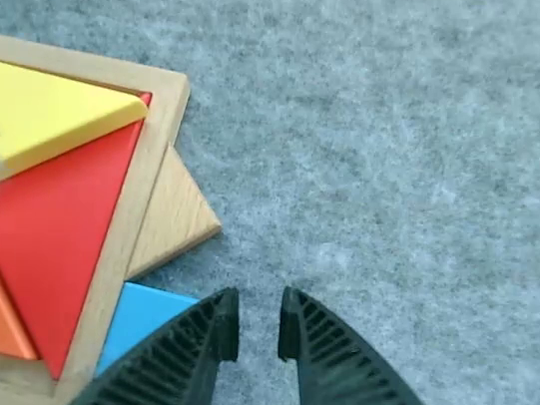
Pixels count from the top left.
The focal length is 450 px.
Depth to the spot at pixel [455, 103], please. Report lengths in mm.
Looks like 164 mm.

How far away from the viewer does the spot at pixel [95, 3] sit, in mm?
It's roughly 175 mm from the lens.

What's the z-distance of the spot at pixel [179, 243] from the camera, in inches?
5.5 in, roughly.

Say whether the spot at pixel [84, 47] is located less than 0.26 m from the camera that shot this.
Yes.

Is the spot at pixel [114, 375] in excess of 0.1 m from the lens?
No.

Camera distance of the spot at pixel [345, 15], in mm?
174 mm, roughly.

